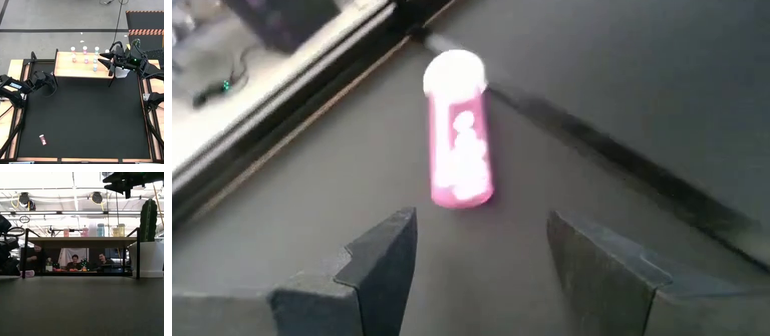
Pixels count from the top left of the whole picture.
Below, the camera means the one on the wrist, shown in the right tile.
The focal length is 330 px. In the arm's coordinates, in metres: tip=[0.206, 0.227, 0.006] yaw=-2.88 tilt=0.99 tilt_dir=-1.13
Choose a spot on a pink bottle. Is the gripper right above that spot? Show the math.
Pink bottle: pixel (457, 129)
Where the gripper would land: (489, 241)
Gap right in the image ≈ -0.006 m
Gap up in the image ≈ 0.040 m
Image right, in the arm's axes = (cos(yaw), sin(yaw)) = (cos(-2.88), sin(-2.88)) = (-0.966, -0.259)
Image up, in the arm's axes = (-sin(yaw), cos(yaw)) = (0.259, -0.966)
Move = gap right × image right + gap up × image up = -0.006 × (-0.966, -0.259) + 0.040 × (0.259, -0.966) = (0.016, -0.037) m
Goal = tip + move = (0.206, 0.227) + (0.016, -0.037) = (0.222, 0.190) m
Distance to move = √(0.016² + (-0.037)²) = 0.040 m
Lined up (within 0.02 m)? 0.040 ≥ 0.02, so no
